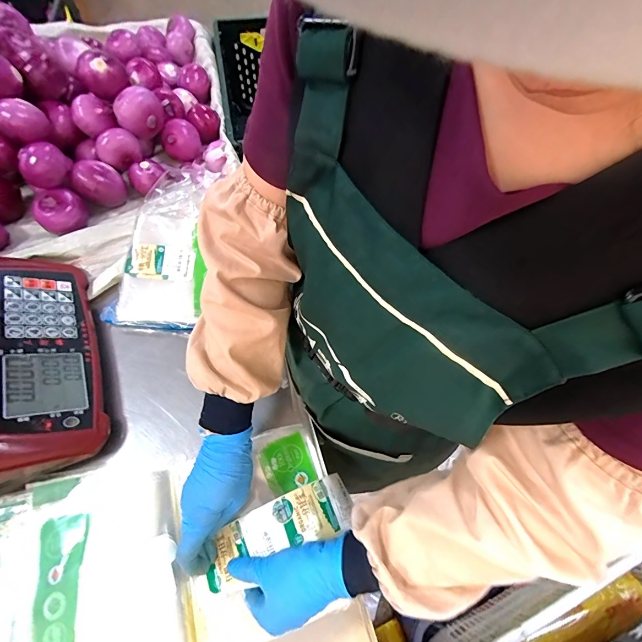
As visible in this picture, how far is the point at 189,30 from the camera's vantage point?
2.928ft

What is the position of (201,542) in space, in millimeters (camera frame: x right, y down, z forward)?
(-129, 239, 365)

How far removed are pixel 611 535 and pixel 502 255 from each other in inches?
8.42

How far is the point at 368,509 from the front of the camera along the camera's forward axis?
1.113 feet

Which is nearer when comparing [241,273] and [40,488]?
[241,273]

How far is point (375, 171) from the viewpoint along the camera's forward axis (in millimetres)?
208

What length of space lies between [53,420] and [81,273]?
25.5 centimetres

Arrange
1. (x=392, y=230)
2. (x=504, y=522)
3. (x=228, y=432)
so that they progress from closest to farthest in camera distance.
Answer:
1. (x=392, y=230)
2. (x=504, y=522)
3. (x=228, y=432)

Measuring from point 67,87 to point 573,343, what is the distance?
897 millimetres

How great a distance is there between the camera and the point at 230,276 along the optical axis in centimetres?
34.1

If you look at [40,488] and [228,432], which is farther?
[40,488]

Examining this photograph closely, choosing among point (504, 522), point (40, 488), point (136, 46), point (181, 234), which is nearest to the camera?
point (504, 522)

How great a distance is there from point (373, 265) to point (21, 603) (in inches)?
21.15

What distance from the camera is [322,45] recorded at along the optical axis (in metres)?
0.19

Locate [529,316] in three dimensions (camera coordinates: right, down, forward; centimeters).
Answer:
(12.2, -0.2, 19.6)

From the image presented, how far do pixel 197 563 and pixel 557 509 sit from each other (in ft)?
1.20

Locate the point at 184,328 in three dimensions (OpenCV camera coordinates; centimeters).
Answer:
(-22.2, 1.3, 54.8)

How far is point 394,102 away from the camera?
19.0 centimetres

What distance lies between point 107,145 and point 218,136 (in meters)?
0.23

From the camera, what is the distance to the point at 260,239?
1.066 ft

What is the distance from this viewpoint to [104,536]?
404 millimetres

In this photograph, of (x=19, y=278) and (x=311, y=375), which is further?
(x=19, y=278)

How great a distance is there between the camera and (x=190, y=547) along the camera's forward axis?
0.36 m
